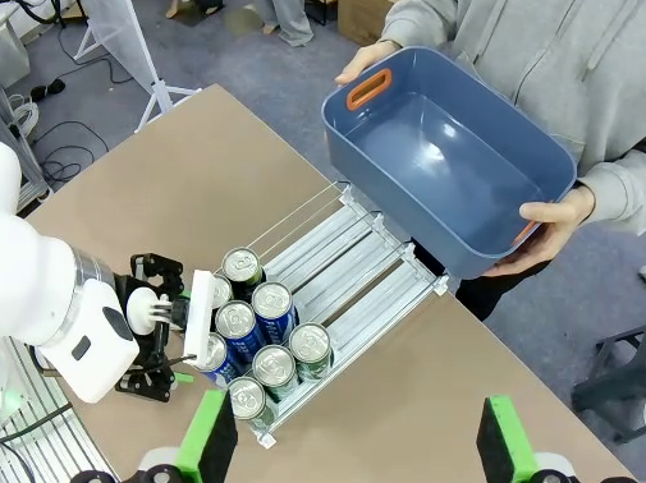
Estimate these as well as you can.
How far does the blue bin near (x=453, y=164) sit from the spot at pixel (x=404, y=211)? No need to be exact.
Approximately 13 cm

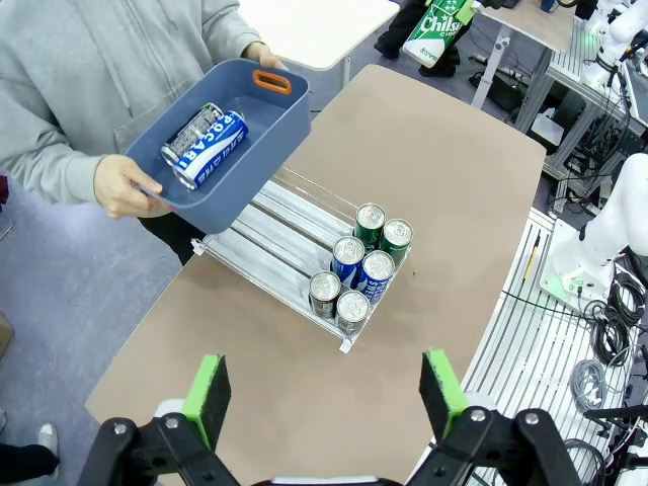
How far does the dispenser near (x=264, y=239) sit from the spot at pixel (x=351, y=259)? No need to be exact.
Approximately 24 cm

